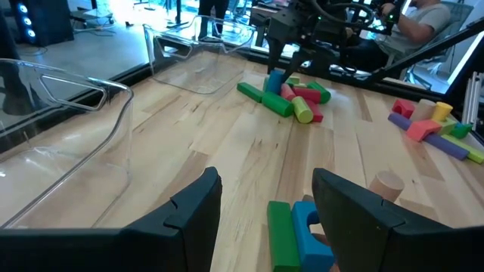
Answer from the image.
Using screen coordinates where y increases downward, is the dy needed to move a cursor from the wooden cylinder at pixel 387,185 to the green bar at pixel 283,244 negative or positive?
Positive
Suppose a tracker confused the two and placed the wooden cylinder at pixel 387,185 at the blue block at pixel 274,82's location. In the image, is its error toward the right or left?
Left
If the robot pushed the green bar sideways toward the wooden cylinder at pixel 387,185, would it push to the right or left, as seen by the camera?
Right
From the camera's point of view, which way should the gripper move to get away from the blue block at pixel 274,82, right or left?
Left
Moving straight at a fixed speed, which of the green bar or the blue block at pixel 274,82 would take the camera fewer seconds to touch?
The green bar
